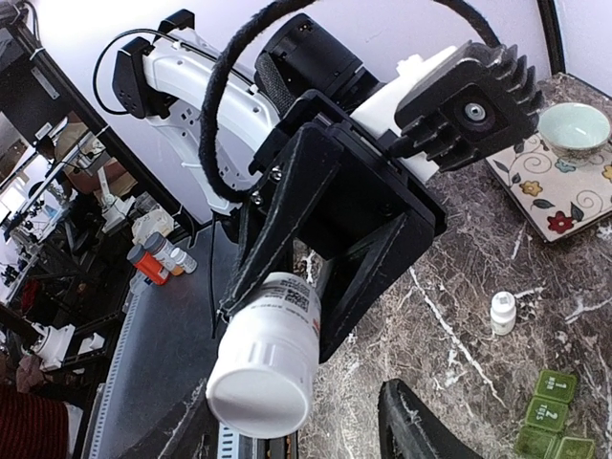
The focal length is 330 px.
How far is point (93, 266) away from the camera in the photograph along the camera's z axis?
3258mm

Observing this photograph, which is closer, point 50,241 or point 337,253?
point 337,253

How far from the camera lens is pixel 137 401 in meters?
0.526

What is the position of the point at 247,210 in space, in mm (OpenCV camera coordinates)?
(-25, -10, 161)

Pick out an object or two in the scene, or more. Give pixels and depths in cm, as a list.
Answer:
- green pill organiser (550, 421): 20.1 cm

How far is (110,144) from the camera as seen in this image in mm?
661

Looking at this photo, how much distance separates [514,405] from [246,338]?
32.0 centimetres

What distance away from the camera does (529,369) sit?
0.263 meters

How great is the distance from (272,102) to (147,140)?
1.801ft

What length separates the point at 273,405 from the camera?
80 mm

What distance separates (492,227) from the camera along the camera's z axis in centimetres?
40.2

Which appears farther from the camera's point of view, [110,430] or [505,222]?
[110,430]

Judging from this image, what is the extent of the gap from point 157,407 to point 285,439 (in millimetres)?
275

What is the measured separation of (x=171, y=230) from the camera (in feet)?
3.009

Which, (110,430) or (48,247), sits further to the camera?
(48,247)

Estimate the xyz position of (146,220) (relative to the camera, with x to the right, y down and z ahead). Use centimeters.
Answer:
(-44.5, -2.9, 90.5)

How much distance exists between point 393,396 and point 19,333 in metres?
1.076

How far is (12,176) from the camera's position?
2760mm
